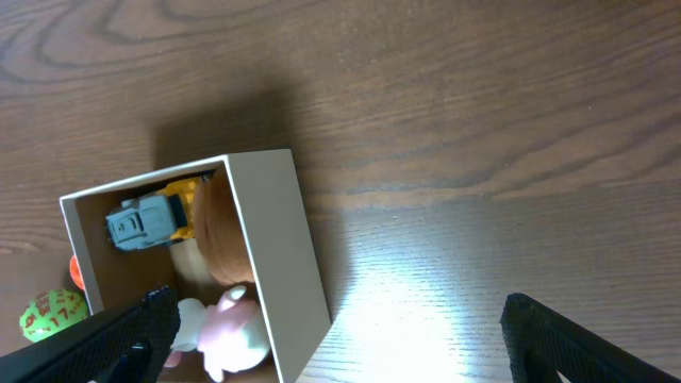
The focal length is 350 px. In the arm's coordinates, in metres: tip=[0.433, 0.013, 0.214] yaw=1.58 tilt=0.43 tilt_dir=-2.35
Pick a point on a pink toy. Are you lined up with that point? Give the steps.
Pink toy: pixel (223, 329)
Going straight down, the gripper lands at: (416, 198)
Gap right in the image ≈ -0.152 m
Gap up in the image ≈ -0.113 m
Image right, in the arm's axes = (cos(yaw), sin(yaw)) = (cos(1.58), sin(1.58)) = (-0.009, 1.000)
Image up, in the arm's axes = (-sin(yaw), cos(yaw)) = (-1.000, -0.009)
Move = gap right × image right + gap up × image up = -0.152 × (-0.009, 1.000) + (-0.113) × (-1.000, -0.009) = (0.114, -0.151) m
Goal = tip + move = (0.433, 0.013) + (0.114, -0.151) = (0.547, -0.138) m
Distance to move = √(0.114² + (-0.151)²) = 0.189 m
Lined up (within 0.02 m)? 0.189 ≥ 0.02, so no
